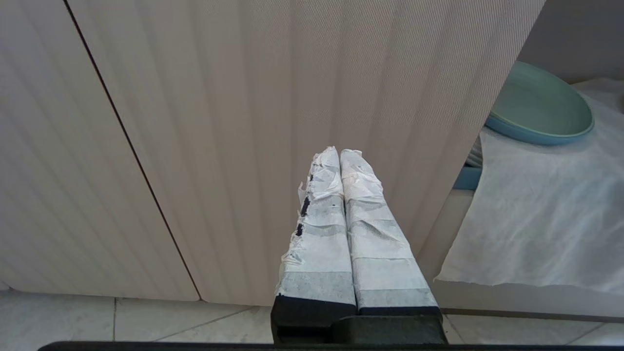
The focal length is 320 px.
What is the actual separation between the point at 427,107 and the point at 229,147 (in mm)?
225

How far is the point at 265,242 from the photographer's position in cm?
50.6

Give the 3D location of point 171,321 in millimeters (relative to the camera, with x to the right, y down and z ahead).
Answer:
(-298, 301, 669)

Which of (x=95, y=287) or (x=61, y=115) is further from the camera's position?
(x=95, y=287)

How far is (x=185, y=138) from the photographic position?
367mm

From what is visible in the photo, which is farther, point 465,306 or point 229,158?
point 465,306

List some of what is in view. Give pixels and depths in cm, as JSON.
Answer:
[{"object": "ribbed cabinet door", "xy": [243, 98], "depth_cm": 32.8}]

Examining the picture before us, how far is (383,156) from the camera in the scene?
1.233 feet

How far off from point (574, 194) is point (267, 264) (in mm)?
473

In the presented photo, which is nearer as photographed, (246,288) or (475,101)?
(475,101)

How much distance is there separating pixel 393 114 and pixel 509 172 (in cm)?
21.0

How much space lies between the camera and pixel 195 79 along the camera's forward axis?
315 mm

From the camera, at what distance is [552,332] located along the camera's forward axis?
67.6 cm

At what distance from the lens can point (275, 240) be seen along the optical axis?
0.50m

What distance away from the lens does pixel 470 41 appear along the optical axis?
0.28m

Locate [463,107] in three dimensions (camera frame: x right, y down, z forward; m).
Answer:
(0.156, -0.075, 0.327)

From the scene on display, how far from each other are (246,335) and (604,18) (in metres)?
0.92

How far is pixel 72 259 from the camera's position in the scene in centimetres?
57.1
